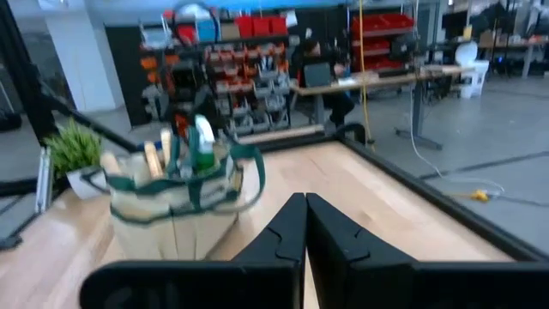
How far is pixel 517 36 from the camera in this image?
16.404 ft

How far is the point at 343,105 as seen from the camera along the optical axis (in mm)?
3066

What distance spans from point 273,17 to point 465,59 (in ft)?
13.946

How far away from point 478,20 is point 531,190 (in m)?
4.422

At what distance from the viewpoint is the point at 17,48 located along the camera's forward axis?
0.574 m

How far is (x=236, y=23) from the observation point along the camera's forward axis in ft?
7.074

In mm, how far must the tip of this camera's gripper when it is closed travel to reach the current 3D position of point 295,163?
587

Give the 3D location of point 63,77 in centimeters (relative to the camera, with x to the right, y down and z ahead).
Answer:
(-350.4, -130.1, 452.5)

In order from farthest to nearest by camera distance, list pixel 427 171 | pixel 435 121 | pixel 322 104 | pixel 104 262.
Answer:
pixel 435 121 > pixel 322 104 > pixel 427 171 > pixel 104 262

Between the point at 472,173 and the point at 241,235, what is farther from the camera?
the point at 472,173

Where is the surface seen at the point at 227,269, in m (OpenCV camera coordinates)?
(-0.006, 0.014, 0.034)

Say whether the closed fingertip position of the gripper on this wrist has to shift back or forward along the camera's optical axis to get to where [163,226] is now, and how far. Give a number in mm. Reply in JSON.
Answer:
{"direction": "forward", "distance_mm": 216}

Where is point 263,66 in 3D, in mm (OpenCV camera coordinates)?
(-98, -733, 2258)

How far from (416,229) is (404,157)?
8.390 feet

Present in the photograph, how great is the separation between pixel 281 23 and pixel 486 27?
4877 millimetres

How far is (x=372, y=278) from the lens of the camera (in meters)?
0.047

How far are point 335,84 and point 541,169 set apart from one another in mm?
1814

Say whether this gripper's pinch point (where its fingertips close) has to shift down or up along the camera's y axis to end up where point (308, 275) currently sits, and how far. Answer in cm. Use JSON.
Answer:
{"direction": "down", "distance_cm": 13.4}

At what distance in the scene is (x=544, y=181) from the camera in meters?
2.074

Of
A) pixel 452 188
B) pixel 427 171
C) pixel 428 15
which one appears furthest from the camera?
pixel 428 15

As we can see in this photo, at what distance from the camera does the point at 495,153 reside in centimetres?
261.2

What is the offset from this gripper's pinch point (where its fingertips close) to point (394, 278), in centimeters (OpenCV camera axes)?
(0.7, -0.1, -7.0)

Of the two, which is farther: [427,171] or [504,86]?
[504,86]

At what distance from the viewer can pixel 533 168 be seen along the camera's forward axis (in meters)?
2.268

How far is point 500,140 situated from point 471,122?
67.1 centimetres

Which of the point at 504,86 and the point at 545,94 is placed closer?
the point at 545,94

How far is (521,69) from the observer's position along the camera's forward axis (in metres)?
5.202
